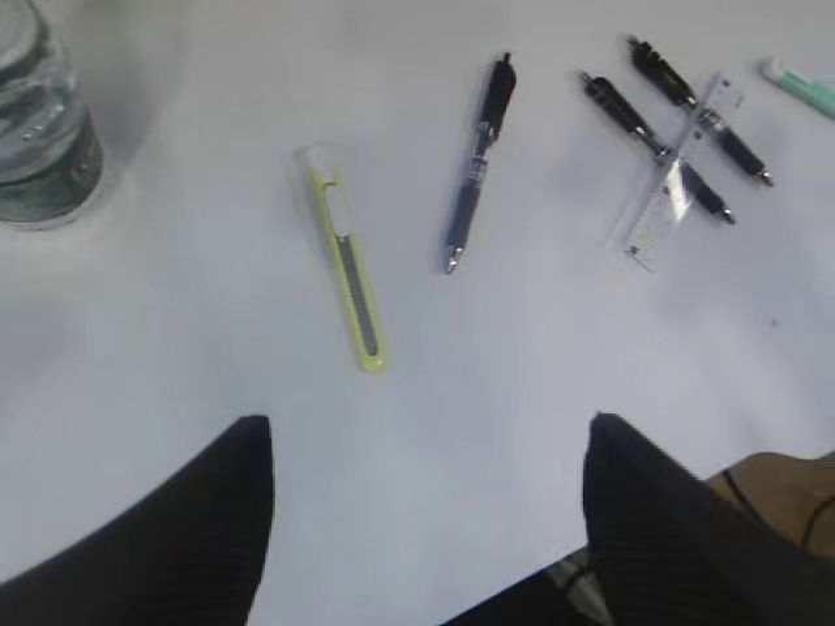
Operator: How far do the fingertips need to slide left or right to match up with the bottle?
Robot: 13.6 cm to the left.
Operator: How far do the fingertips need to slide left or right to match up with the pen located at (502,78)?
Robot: 4.7 cm to the right.
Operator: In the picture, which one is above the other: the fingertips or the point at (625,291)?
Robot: The point at (625,291).
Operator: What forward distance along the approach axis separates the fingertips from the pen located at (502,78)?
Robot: Around 31.7 cm.
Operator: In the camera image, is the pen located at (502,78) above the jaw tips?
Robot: Yes.
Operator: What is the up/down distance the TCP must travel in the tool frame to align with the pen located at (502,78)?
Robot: 5.3 cm up.
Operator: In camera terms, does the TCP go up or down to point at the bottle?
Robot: Up.
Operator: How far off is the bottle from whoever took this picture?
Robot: Around 23.4 cm.
